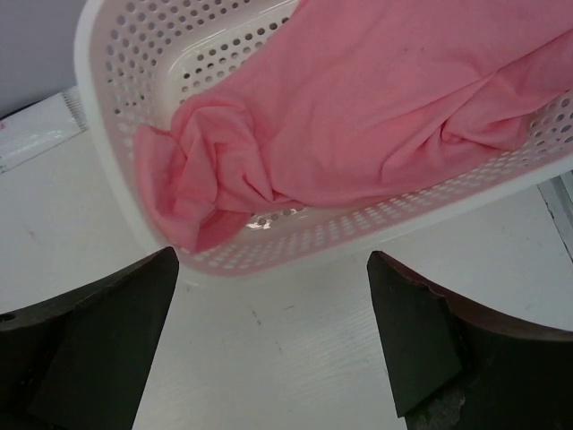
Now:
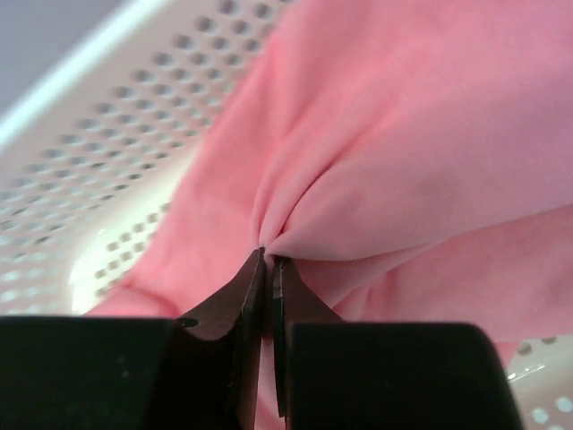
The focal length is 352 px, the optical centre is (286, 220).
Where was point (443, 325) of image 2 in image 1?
on the gripper
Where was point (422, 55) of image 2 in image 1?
out of view
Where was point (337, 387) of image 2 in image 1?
on the gripper
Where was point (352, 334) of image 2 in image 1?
on the gripper
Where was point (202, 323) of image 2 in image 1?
on the gripper
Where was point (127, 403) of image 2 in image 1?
on the gripper
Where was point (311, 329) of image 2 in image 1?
on the gripper
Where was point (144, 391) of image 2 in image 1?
on the gripper
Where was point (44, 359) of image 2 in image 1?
on the gripper
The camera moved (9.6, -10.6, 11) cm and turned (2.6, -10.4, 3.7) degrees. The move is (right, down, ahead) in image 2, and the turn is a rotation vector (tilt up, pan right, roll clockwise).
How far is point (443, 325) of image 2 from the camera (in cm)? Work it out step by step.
In image 1: it moves with the camera, so can't triangulate
Depth by eye ≈ 3.5 cm
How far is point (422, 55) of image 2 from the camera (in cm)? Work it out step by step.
In image 1: out of view, so can't triangulate
Depth by eye ≈ 13.9 cm
